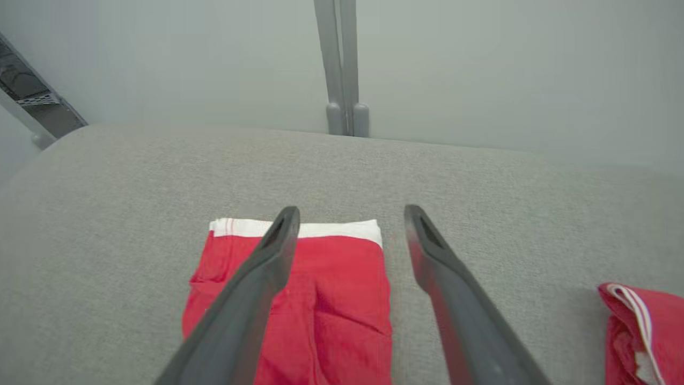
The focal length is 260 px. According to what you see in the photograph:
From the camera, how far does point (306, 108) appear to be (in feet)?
2.306

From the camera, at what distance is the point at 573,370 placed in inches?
7.88

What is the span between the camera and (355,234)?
24.5 cm

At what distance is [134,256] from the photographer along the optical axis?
284mm

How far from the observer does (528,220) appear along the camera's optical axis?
285 mm

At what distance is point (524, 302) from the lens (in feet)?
0.762

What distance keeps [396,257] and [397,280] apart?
2.3 centimetres

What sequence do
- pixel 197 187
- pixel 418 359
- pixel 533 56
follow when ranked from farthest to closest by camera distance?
pixel 533 56 → pixel 197 187 → pixel 418 359

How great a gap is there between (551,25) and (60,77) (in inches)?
52.55

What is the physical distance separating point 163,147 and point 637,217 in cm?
63.0

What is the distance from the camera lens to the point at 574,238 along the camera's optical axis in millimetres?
269

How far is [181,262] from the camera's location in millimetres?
275

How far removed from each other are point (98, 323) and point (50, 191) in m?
0.262

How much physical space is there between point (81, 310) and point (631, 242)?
22.36 inches

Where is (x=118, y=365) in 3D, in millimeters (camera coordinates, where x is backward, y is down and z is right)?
(-223, 152, -197)

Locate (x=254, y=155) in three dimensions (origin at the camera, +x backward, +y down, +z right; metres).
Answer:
(-0.378, -0.052, -0.126)

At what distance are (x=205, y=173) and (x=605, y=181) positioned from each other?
1.696 ft

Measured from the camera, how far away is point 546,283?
242 millimetres

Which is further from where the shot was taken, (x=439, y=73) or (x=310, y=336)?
(x=439, y=73)

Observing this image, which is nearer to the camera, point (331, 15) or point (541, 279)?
point (541, 279)

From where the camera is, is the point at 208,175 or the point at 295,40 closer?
the point at 208,175

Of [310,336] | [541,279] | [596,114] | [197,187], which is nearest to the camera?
[310,336]

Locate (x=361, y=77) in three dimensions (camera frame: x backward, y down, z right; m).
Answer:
(-0.601, -0.260, 0.043)
